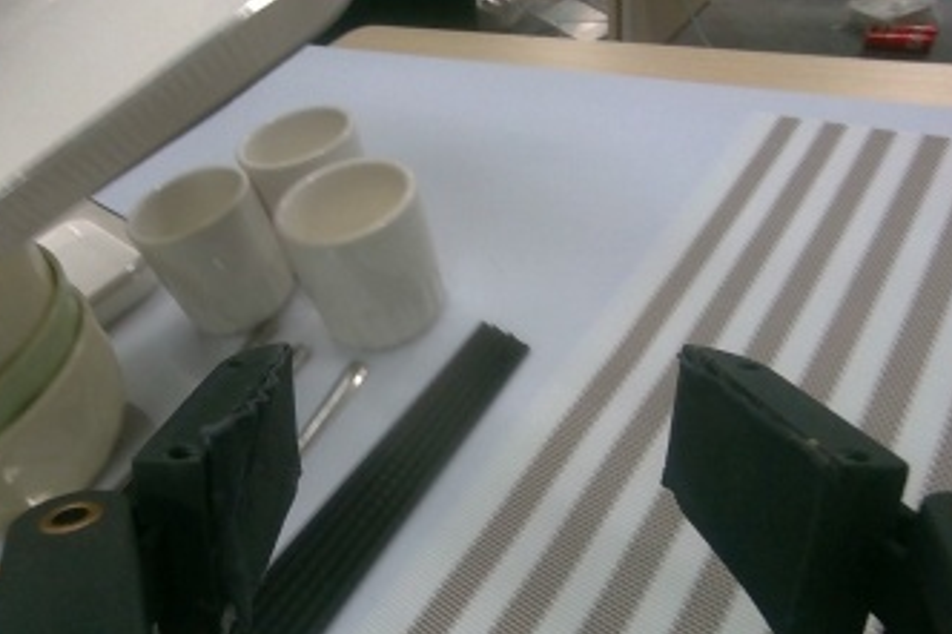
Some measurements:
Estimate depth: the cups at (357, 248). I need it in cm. 25.2 centimeters.
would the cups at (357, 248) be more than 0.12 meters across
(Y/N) N.
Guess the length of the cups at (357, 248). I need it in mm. 88 millimeters.
